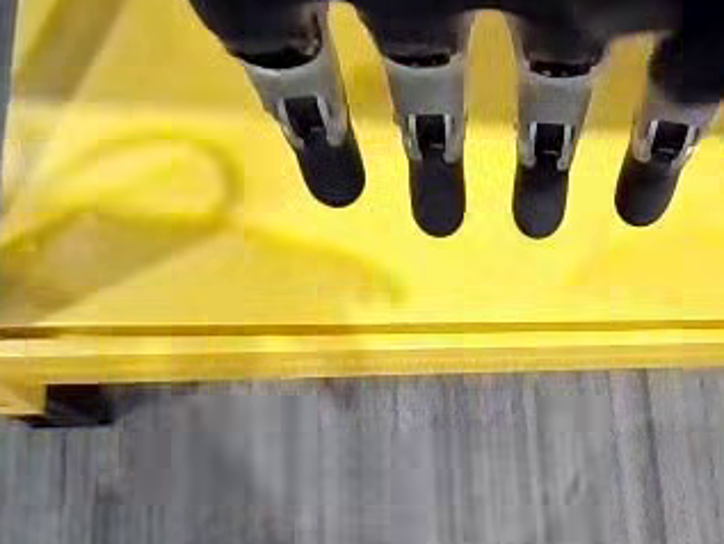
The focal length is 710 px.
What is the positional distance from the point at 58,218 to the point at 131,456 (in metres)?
0.270

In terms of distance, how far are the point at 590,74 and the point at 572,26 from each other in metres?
0.035

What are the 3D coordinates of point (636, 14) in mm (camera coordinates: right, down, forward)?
(41, -38, 105)

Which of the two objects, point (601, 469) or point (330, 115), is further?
point (601, 469)

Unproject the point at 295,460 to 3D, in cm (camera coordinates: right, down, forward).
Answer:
(-5.4, 15.6, 58.0)

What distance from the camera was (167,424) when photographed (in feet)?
1.960

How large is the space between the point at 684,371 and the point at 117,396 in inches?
18.91

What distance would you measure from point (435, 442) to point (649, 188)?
16.63 inches

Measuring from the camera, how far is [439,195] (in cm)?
20.0

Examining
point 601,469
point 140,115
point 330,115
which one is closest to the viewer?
point 330,115

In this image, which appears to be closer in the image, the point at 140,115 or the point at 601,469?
the point at 140,115

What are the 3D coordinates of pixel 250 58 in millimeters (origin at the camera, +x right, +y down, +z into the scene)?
(-21, -41, 150)

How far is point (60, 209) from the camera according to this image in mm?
386

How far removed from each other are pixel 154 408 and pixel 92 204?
26.1cm

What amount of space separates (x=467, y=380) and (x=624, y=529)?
182mm

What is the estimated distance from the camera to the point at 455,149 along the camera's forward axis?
185 mm

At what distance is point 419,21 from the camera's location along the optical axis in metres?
0.130

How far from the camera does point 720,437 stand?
1.827ft

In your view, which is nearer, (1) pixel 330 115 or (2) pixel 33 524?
(1) pixel 330 115

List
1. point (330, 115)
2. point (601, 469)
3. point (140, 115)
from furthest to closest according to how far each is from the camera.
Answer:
point (601, 469) > point (140, 115) > point (330, 115)

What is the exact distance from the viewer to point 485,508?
1.809 ft

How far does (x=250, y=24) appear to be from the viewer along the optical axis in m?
0.111

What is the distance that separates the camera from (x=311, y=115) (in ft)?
0.568
